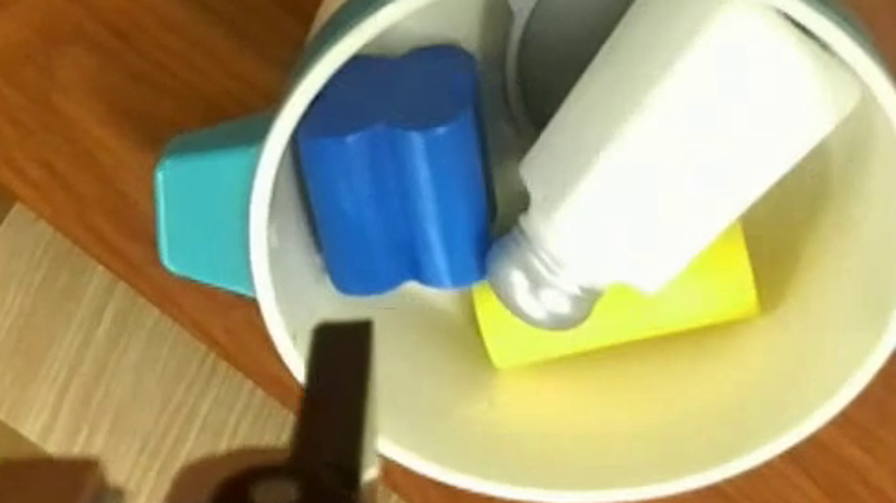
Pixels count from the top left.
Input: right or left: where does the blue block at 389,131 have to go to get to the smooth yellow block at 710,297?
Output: right
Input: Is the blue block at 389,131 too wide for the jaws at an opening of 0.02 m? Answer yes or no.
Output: yes
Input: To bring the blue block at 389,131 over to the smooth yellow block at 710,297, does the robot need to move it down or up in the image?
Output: down
